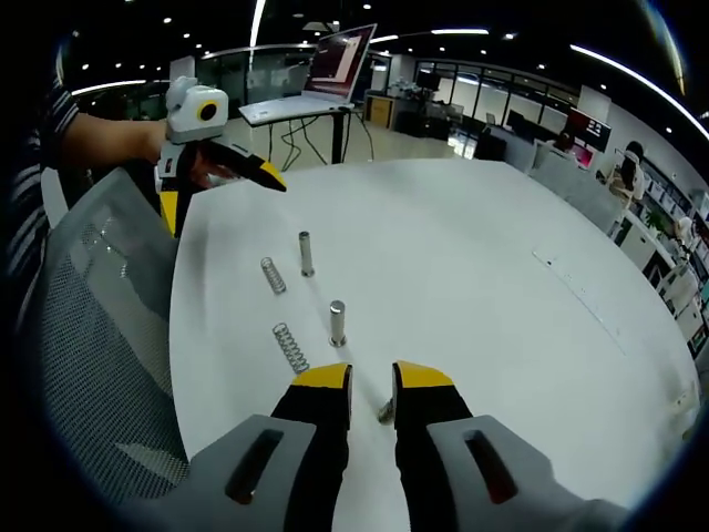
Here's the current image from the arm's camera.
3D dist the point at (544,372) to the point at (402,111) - 548.6 cm
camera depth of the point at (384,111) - 443.3 cm
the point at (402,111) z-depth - 438.6 cm
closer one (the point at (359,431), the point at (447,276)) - The point at (359,431)
